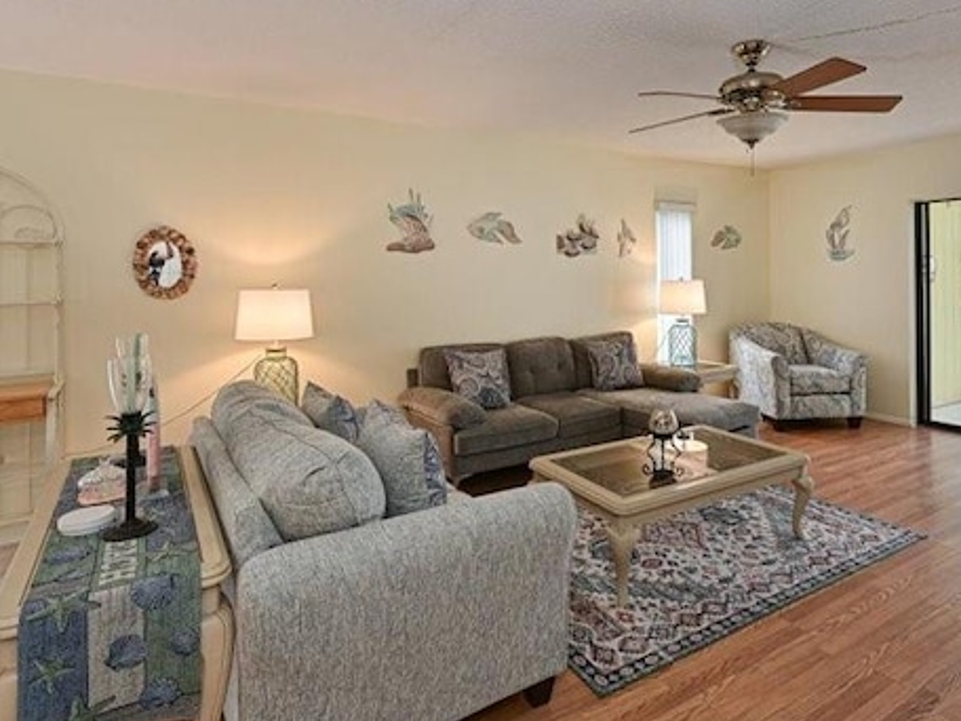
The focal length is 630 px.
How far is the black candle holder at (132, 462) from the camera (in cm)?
187.1
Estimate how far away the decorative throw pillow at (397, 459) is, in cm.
199.8
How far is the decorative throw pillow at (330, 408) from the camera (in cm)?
242.3
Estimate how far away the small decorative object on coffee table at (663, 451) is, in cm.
315.2
